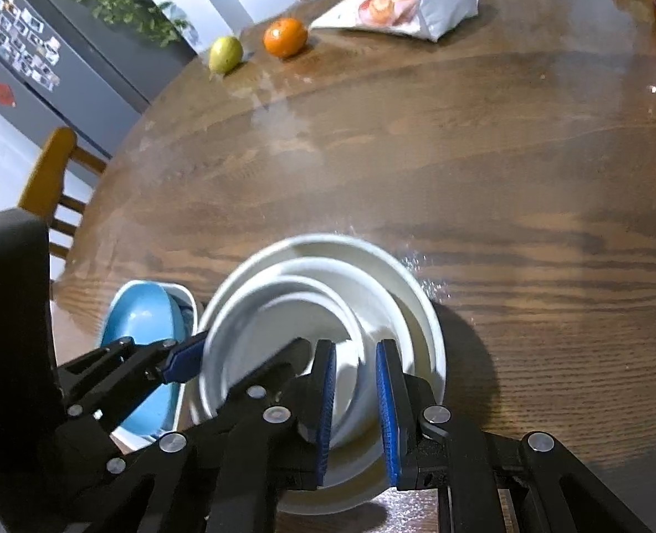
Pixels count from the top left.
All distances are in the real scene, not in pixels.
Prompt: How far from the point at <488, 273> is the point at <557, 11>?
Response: 35.9 centimeters

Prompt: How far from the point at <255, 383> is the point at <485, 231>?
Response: 16.3 centimeters

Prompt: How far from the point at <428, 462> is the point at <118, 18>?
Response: 152.8 centimeters

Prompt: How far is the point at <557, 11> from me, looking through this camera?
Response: 25.1 centimeters

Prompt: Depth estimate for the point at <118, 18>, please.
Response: 86.4 centimeters

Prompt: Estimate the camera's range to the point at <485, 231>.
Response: 20.0 centimeters

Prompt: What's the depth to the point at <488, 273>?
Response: 18.9 centimeters

